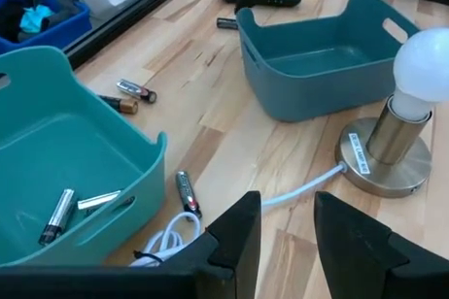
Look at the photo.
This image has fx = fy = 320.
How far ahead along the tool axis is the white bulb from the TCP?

14.4 cm

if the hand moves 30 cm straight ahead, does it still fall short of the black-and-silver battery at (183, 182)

no

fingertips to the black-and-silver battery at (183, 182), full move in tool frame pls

left: 8.3 cm, then down: 7.2 cm, then forward: 17.8 cm

